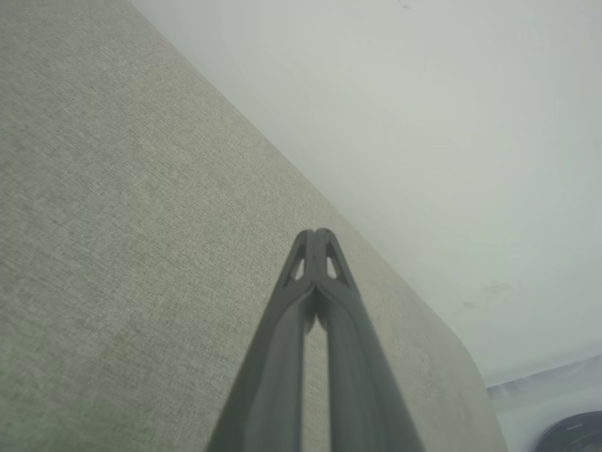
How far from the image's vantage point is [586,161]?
56.4cm

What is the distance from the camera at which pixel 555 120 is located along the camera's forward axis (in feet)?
1.731

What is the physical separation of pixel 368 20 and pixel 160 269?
505 millimetres

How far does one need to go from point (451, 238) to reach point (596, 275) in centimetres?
43.1

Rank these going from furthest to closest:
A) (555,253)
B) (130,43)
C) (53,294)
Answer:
(555,253), (130,43), (53,294)

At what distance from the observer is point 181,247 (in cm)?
20.9

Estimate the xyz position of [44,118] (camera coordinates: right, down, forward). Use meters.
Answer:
(-0.147, -0.062, 0.184)

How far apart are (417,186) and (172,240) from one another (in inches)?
22.08

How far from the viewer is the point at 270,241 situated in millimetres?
277

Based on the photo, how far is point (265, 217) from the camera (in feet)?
0.957

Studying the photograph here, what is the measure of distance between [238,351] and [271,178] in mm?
192

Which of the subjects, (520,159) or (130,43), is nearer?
(130,43)

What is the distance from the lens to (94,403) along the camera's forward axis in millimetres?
140

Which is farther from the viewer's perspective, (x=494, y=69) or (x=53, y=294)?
(x=494, y=69)

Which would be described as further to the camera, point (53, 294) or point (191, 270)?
point (191, 270)

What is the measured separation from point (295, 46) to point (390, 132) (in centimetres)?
23.4

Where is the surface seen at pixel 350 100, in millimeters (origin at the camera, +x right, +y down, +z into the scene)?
(92, -235, 563)

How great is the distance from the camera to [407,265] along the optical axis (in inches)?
30.77

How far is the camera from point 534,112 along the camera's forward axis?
1.721 ft

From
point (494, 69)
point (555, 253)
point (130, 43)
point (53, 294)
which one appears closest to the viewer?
point (53, 294)

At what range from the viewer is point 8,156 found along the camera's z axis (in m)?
0.160

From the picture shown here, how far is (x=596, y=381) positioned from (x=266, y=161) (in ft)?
4.330

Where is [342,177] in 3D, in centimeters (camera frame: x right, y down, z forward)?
(8.9, -10.5, 65.9)
